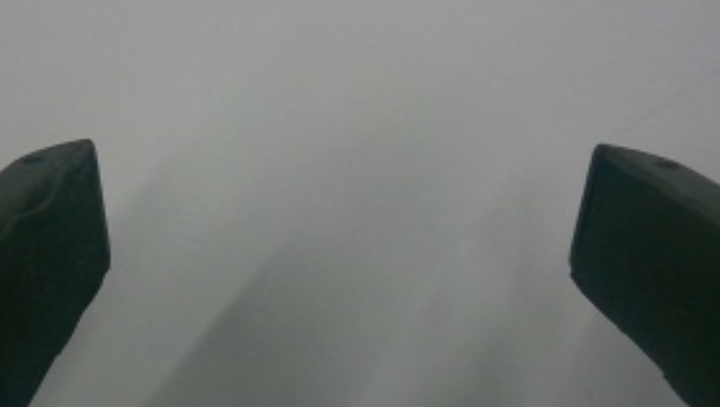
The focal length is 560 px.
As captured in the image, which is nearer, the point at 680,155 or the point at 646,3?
the point at 680,155

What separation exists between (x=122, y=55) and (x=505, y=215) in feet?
0.375

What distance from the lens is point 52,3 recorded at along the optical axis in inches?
6.49

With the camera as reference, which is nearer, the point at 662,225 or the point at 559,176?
the point at 662,225

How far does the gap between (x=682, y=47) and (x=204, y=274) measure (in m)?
0.141

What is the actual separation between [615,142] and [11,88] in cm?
16.2

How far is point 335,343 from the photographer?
0.118 m

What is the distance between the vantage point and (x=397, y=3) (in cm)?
16.7

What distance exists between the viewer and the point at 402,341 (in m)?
0.118

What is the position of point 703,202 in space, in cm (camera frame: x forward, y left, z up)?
(7.7, -4.4, 0.0)

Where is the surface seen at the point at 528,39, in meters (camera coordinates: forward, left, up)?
(0.161, -0.046, 0.046)

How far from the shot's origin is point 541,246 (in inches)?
5.12

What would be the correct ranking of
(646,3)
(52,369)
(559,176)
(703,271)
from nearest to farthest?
(703,271)
(52,369)
(559,176)
(646,3)

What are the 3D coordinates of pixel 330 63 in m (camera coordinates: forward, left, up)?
(0.155, 0.009, 0.039)

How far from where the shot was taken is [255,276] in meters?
0.124

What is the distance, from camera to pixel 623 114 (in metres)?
0.148

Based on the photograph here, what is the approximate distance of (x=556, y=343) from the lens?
0.392ft

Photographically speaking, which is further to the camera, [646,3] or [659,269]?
[646,3]

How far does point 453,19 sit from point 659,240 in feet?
0.335

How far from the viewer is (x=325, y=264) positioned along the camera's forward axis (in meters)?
0.126

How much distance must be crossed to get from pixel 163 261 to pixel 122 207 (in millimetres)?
19

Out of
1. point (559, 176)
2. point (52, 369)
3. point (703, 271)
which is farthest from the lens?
point (559, 176)

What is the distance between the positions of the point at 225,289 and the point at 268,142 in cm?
4.0
